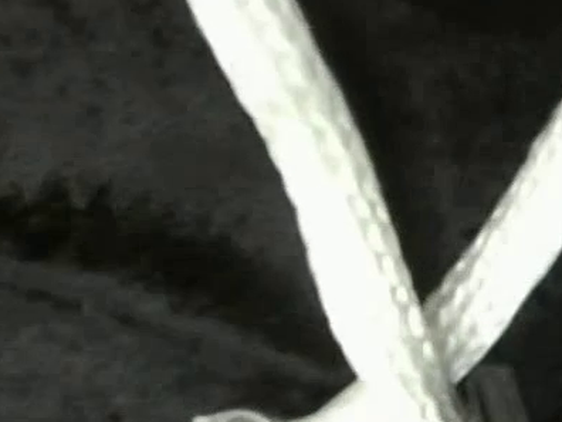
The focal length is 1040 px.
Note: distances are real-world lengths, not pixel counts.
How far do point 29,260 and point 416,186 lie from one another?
0.07 m

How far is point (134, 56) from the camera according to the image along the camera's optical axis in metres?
0.18

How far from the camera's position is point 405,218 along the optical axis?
0.18m

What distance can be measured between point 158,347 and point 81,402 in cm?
2.1

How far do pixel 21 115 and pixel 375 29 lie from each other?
62 mm

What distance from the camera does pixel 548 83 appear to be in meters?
0.17

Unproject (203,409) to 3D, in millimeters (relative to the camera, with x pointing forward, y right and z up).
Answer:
(200, -15, -38)

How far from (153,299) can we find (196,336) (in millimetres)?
10

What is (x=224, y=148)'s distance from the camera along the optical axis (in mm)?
180

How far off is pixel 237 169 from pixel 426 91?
0.04m

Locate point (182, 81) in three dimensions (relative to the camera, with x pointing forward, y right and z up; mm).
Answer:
(177, -16, 21)

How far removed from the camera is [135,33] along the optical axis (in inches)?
6.89

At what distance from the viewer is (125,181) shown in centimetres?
18.5

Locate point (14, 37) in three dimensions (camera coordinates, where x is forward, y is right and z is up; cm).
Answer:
(17.9, -4.3, 2.8)

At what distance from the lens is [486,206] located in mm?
176

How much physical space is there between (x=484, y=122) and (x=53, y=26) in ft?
0.24

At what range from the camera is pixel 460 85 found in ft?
0.55

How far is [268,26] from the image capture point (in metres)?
0.16
